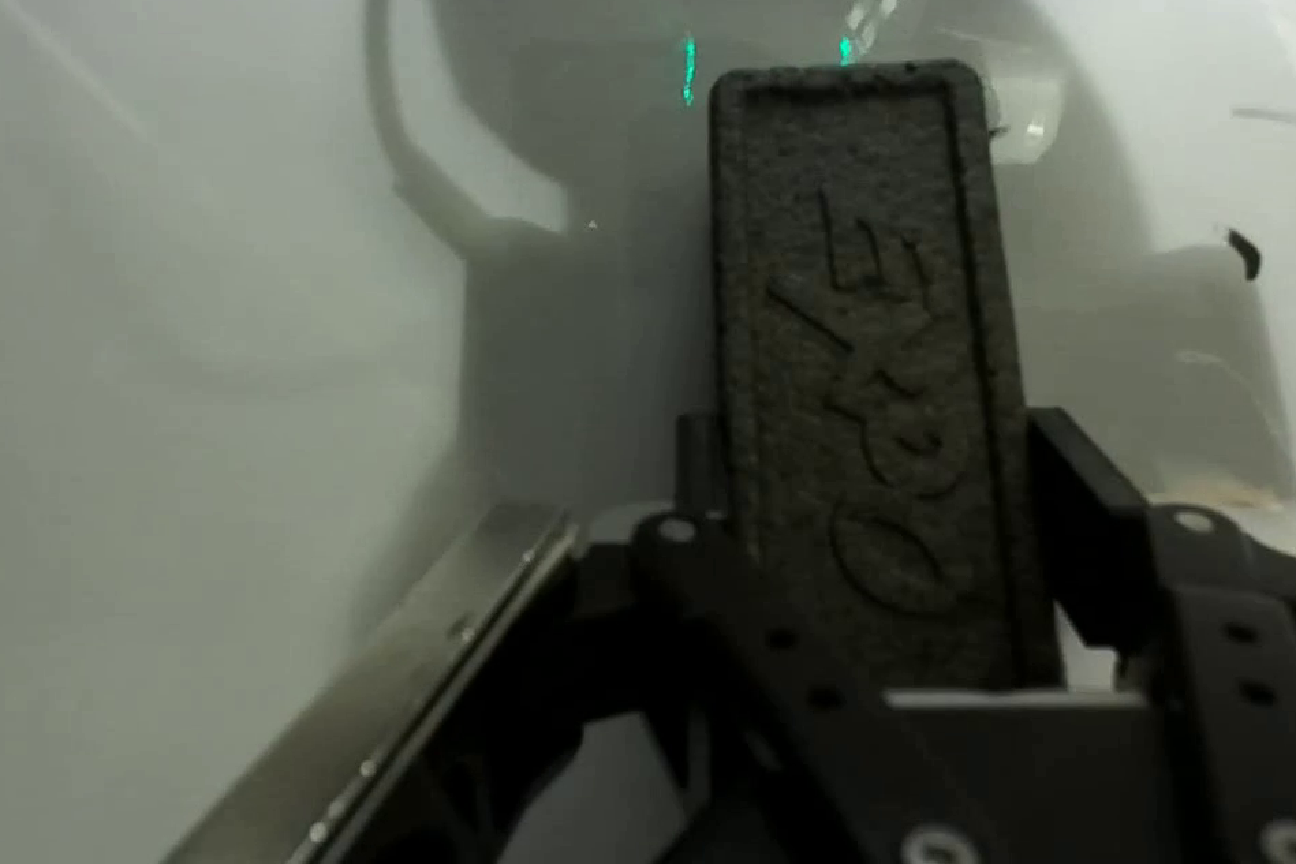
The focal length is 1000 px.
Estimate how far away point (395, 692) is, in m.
0.092
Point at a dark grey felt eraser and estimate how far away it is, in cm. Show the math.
Pixel: (867, 318)
Edge pixels: (717, 400), (1017, 360)
Size in pixels = sqrt((1017 - 717)^2 + (400 - 360)^2) = 303 px
Real size ≈ 4.8 cm
Depth = focal length * real size / size in pixels = 1000 * 4.8 / 303 = 15.8 cm
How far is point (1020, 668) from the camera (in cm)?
14.0
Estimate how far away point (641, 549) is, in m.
0.119
